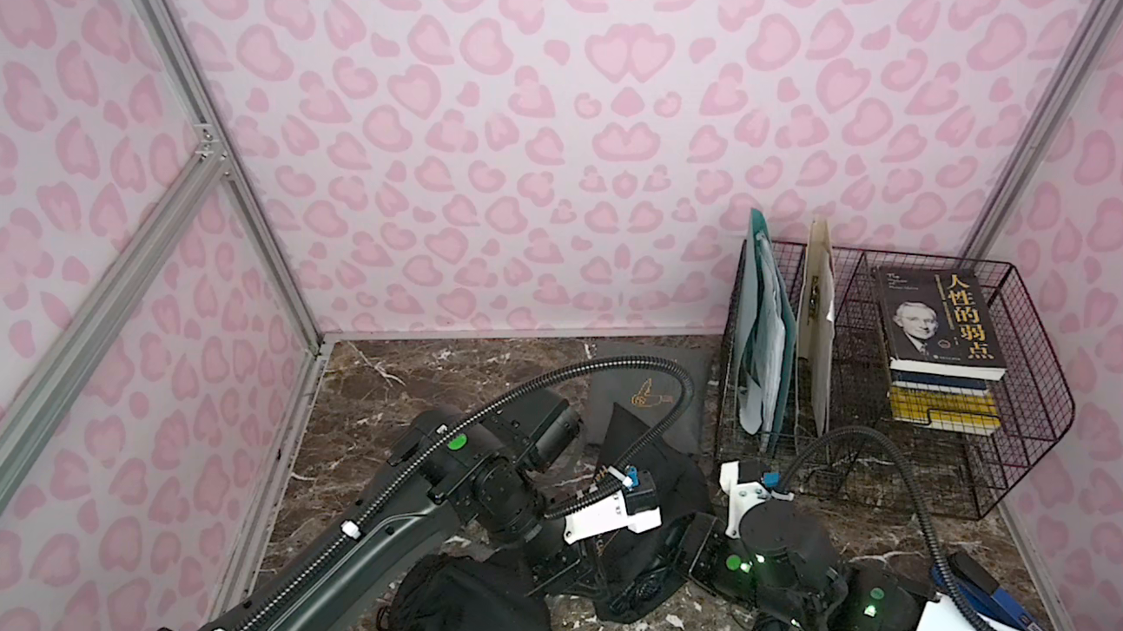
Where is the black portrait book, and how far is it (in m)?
(937, 318), 0.940 m
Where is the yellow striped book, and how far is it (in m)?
(968, 401), 0.953 m
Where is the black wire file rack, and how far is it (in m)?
(888, 356), 0.894 m
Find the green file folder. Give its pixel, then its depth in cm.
(768, 381), 91.9 cm
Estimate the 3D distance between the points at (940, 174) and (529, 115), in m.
0.649
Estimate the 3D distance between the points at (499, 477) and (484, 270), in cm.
73.7
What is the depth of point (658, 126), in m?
0.974
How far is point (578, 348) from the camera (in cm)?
122.3
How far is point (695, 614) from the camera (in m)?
0.894
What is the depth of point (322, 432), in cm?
110.4
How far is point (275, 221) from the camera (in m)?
1.080
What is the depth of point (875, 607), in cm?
54.8
